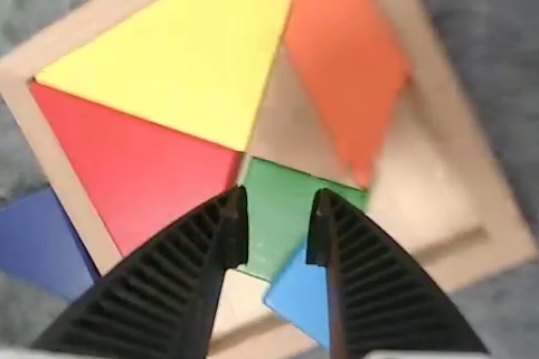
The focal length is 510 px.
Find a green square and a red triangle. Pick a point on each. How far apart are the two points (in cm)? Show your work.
Green square: pixel (281, 191), depth ≈ 15.6 cm
Red triangle: pixel (144, 171), depth ≈ 16.2 cm
Offset across the image ≈ 4.4 cm
Depth offset = 16.2 − 15.6 = 0.6 cm
Total distance = √(offset across the image² + depth offset²) = √(4.4² + 0.6²) = 4.4 cm
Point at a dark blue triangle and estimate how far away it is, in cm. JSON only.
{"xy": [27, 238], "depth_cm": 17.3}
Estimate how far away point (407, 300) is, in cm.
9.0
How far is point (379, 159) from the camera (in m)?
0.15
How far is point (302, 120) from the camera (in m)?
0.15
